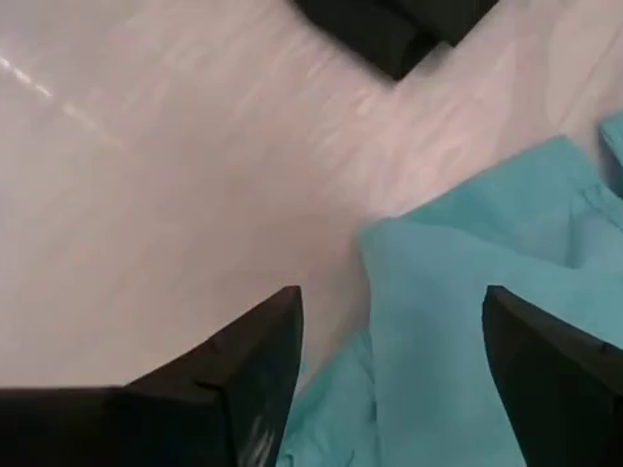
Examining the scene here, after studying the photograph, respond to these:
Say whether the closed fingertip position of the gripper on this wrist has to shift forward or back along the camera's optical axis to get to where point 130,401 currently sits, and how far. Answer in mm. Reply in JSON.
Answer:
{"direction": "back", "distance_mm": 65}

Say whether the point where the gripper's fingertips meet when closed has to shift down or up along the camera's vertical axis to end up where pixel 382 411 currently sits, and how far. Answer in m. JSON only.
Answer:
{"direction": "down", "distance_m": 0.055}

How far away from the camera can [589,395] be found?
6.4 centimetres

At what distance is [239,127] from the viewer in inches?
7.49

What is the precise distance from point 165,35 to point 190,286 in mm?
112

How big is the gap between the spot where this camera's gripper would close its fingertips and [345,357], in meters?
0.082

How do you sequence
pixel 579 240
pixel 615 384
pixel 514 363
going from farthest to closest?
1. pixel 579 240
2. pixel 514 363
3. pixel 615 384

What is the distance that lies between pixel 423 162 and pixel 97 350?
163 mm

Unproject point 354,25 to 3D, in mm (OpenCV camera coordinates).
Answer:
(18, -87, 174)

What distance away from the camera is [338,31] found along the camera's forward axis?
178mm

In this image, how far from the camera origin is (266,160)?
18.9 cm

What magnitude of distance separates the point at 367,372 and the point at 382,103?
0.121 metres

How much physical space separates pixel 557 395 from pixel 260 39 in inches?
7.07

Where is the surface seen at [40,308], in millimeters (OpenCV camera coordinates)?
(-113, 31, 186)

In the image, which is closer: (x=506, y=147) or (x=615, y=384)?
(x=615, y=384)

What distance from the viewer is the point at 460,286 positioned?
0.572ft

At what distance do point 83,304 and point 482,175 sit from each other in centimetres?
18.3

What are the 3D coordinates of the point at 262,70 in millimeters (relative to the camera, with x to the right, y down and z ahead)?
(-21, -73, 191)

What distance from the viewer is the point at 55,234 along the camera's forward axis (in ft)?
0.617

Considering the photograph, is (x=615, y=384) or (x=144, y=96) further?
(x=144, y=96)

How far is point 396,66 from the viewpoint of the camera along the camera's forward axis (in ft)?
0.588

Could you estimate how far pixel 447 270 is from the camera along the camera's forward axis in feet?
0.575

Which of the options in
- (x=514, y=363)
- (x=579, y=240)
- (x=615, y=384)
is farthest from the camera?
(x=579, y=240)

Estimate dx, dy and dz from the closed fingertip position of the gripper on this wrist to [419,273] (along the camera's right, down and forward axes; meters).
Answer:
(0.025, -0.002, 0.068)

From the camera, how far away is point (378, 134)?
7.47 inches

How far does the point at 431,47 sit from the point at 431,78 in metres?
0.014

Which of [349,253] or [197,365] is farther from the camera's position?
[349,253]
